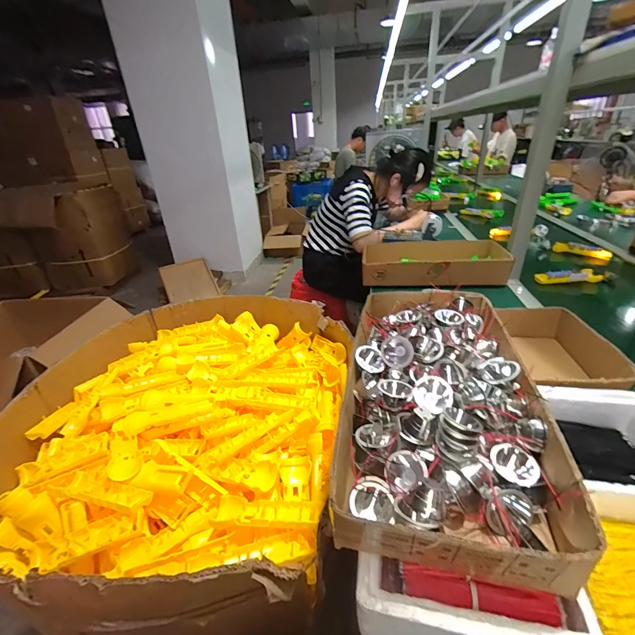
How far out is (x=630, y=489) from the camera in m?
0.354

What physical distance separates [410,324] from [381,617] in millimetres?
368

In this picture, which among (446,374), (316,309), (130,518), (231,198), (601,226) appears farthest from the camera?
(231,198)

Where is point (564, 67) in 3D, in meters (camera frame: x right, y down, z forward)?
(0.530, -0.538, 0.695)

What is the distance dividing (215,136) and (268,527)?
2.313 m

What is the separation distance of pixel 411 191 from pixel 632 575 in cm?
125.7

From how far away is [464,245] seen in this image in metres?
1.072

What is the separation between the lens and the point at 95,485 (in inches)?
19.61

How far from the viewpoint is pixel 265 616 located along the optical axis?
42.2cm

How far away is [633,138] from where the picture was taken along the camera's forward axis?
1.422 meters

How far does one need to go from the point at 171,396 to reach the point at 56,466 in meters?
0.202

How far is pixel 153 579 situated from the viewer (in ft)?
1.100

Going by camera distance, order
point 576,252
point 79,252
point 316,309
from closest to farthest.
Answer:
1. point 316,309
2. point 576,252
3. point 79,252

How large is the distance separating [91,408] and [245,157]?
233.0cm

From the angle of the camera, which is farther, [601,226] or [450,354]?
[601,226]

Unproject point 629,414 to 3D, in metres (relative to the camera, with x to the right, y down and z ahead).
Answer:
(0.445, 0.138, 0.462)

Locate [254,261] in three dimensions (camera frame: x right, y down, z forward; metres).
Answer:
(-0.537, -0.474, 2.752)

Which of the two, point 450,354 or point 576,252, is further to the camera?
point 576,252

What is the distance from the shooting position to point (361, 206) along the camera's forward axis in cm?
130.2

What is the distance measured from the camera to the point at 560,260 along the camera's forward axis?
1131 millimetres

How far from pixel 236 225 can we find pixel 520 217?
6.672 feet

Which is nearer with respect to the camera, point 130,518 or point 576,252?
point 130,518

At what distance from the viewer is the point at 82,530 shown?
1.489 ft
